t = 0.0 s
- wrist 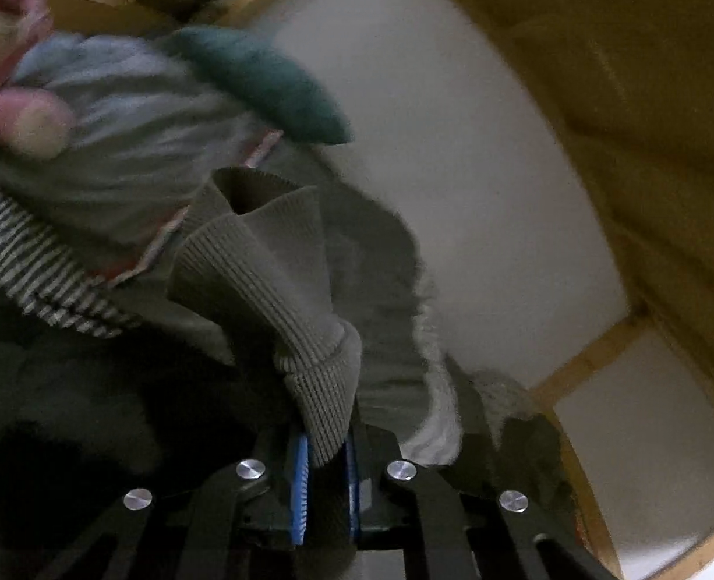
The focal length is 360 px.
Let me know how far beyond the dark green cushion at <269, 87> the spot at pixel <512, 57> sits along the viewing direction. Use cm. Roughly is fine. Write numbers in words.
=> thirty-one centimetres
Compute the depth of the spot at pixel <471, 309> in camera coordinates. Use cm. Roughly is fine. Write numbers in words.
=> one hundred thirty-nine centimetres
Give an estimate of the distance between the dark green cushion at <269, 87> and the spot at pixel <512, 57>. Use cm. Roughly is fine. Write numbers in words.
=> eighty-two centimetres
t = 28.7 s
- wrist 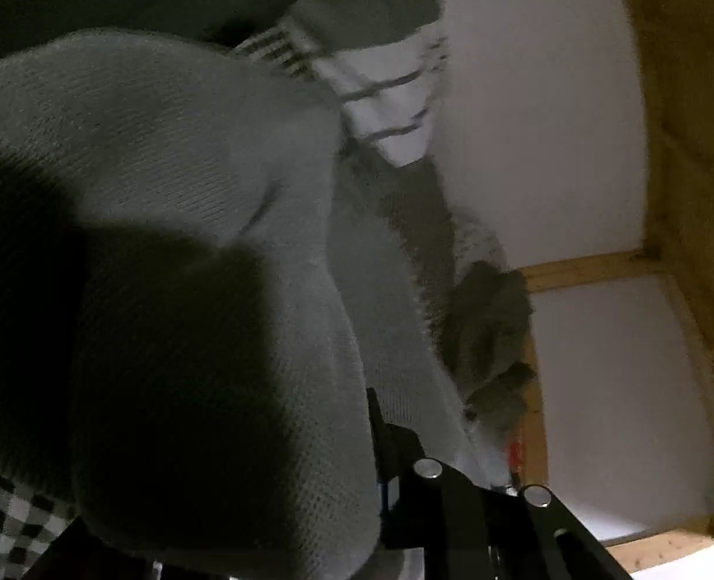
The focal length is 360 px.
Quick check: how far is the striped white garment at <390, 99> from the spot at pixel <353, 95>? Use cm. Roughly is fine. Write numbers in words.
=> four centimetres
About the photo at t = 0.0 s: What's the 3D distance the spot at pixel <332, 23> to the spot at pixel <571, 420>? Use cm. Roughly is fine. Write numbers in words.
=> one hundred eighty-five centimetres
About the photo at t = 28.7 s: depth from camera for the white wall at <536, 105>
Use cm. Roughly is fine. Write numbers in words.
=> ninety-four centimetres
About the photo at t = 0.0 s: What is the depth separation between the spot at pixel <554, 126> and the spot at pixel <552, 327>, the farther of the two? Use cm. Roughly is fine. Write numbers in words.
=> forty-three centimetres
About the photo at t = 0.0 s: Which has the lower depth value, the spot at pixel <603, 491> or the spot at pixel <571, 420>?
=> the spot at pixel <603, 491>
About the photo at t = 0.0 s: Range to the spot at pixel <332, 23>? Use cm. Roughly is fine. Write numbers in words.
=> eighty-nine centimetres
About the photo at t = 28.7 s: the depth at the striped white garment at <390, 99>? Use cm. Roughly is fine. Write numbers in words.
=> thirty-five centimetres
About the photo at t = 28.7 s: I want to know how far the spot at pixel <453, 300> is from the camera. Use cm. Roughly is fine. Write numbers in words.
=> eighty-four centimetres
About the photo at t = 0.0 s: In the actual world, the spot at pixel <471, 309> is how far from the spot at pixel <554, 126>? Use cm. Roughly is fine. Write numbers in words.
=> seventy-eight centimetres
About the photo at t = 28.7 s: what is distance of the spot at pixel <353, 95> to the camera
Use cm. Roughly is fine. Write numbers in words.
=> thirty-three centimetres
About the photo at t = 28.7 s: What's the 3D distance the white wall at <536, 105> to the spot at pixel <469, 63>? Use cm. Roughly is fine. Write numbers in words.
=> twenty-five centimetres
